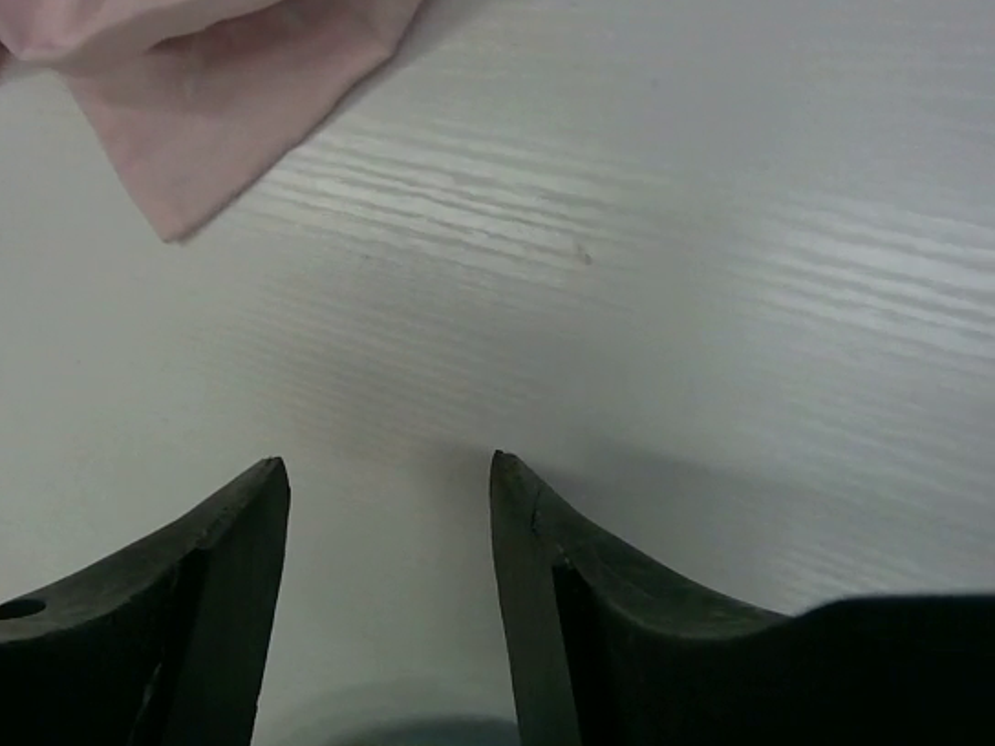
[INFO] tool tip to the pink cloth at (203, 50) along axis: 12 centimetres
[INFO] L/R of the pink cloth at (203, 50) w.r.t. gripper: left
